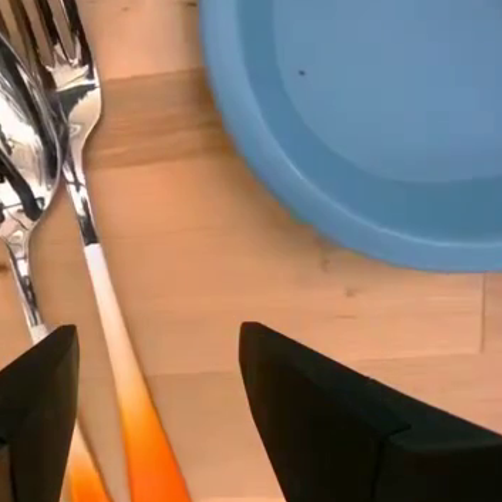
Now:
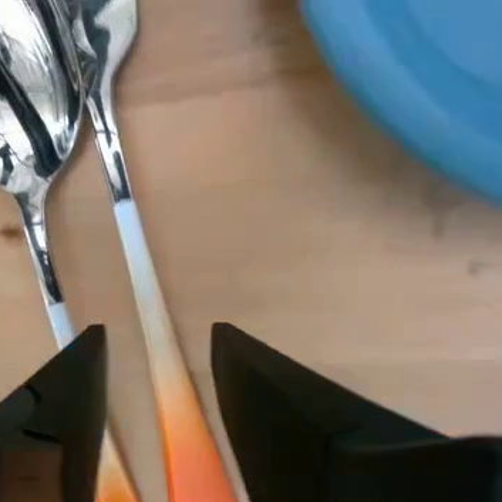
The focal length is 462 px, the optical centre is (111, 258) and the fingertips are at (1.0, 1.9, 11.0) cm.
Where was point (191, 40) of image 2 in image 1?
[141, 121]
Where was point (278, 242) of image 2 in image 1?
[209, 275]
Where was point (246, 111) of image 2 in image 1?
[183, 176]
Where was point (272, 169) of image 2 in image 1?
[203, 220]
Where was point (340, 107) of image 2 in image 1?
[251, 175]
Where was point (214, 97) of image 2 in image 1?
[159, 164]
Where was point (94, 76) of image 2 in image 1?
[68, 147]
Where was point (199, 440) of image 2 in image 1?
[154, 435]
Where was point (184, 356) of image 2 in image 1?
[140, 364]
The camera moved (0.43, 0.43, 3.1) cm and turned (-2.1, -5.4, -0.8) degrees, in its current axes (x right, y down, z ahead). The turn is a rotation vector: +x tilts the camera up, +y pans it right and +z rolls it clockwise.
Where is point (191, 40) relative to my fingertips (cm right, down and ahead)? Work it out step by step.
Same point in image 1: (141, 121)
Lens distortion: small
Without the rotation = (141, 121) rotated by (2.1, 5.4, 0.8) degrees = (188, 101)
Shift in y = 101 − 40 = 61 px
Pixels from centre = 101 − 258 = -157 px
Depth = (focal length × move down − pixels from centre × move ahead) ÷ shift = (462 × 0.43 − (-157) × 3.1) ÷ 61 = (198.66 − (-486.7)) ÷ 61 = 685.36 ÷ 61 = 11.2 cm
Right of the camera = (x − centre x) × depth ÷ focal length = (191 − 111) × 11.2 ÷ 462 = 1.9 cm
Down from the camera = (y − centre y) × depth ÷ focal length = (40 − 258) × 11.2 ÷ 462 = -5.3 cm
From the fingertips = (right, down, depth) − fingertips = (1.9, -5.3, 11.2) − (1.0, 1.9, 11.0) = (0.9, -7.2, 0.2) cm
Between the fingers? no
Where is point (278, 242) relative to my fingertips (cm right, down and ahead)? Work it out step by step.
Same point in image 1: (209, 275)
Lens distortion: small
Without the rotation = (209, 275) rotated by (2.1, 5.4, 0.8) degrees = (255, 260)
Shift in x = 255 − 278 = -23 px
Pixels from centre = 255 − 111 = 144 px
Depth = (focal length × move right − pixels from centre × move ahead) ÷ shift = (462 × 0.43 − 144 × 3.1) ÷ (-23) = (198.66 − 446.4) ÷ (-23) = -247.74 ÷ (-23) = 10.8 cm
Right of the camera = (x − centre x) × depth ÷ focal length = (278 − 111) × 10.8 ÷ 462 = 3.9 cm
Down from the camera = (y − centre y) × depth ÷ focal length = (242 − 258) × 10.8 ÷ 462 = -0.4 cm
From the fingertips = (right, down, depth) − fingertips = (3.9, -0.4, 10.8) − (1.0, 1.9, 11.0) = (2.9, -2.3, -0.2) cm
Between the fingers? no
